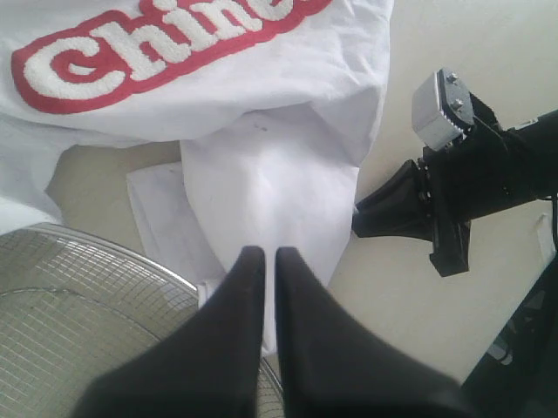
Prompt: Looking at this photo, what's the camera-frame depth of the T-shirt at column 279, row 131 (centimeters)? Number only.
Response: 36.1

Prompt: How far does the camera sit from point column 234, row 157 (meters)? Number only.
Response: 0.332

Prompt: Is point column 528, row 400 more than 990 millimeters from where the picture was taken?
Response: No.

